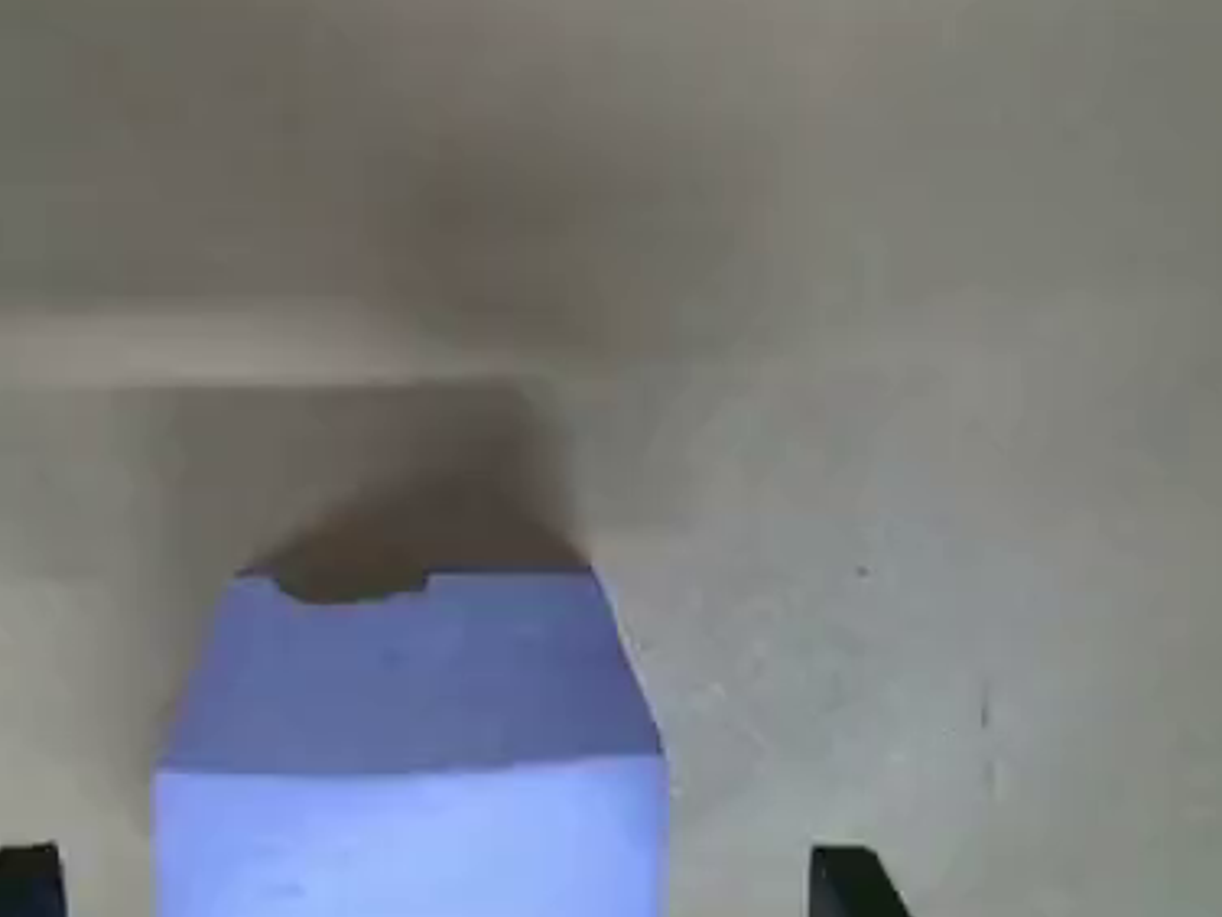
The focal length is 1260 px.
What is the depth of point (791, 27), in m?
0.18
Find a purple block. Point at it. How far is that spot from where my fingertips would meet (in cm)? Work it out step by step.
Where the fingertips would meet: pixel (448, 856), depth ≈ 15.6 cm
Purple block: pixel (407, 791), depth ≈ 13.4 cm
Ahead = object depth - fingertip depth = 13.4 - 15.6 = -2.2 cm
Right of the fingertips ≈ -0.3 cm
Down from the fingertips ≈ -1.4 cm
Straight-line distance = sqrt(ahead^2 + right^2 + down^2) = sqrt((-2.2)^2 + (-0.3)^2 + (-1.4)^2) = 2.6 cm
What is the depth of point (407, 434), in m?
0.20
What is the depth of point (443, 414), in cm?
19.5
